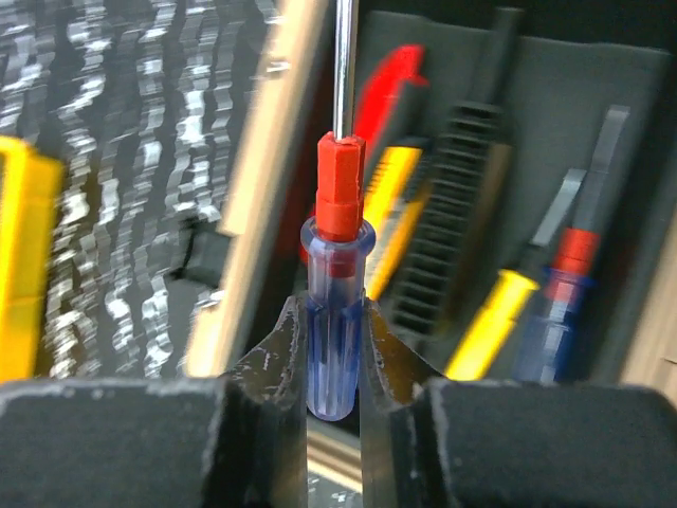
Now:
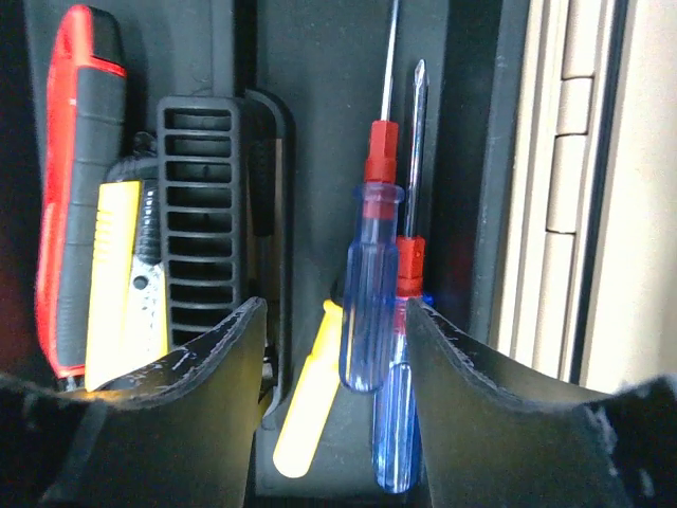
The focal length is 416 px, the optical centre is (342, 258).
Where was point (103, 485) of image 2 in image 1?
on the gripper
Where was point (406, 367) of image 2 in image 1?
[563, 329]
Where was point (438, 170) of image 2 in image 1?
[620, 191]
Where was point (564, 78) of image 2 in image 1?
out of view
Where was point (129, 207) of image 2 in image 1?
[405, 164]
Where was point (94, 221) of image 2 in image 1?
[374, 167]
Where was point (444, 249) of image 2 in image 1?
[614, 245]
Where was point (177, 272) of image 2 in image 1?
[430, 206]
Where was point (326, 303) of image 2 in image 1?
[505, 269]
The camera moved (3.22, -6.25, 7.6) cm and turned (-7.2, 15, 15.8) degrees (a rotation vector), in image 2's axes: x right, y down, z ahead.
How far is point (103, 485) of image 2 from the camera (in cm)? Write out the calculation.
Match in image 1: it moves with the camera, so can't triangulate
Estimated depth ≈ 5.2 cm
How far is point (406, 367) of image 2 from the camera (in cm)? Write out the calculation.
Match in image 1: (563, 329)
Lens distortion: small
Without the rotation = (563, 329) rotated by (7.2, -15, -15.8) degrees = (441, 230)
Disparity in y = 230 - 367 = -137 px
Pixels from centre = 230 - 258 = -28 px
Depth = (focal length * move down - pixels from centre * move ahead) / disparity = (416 * (-6.25) - (-28) * 7.6) / (-137) = (-2600 - (-212.8)) / (-137) = -2387.2 / (-137) = 17.4 cm
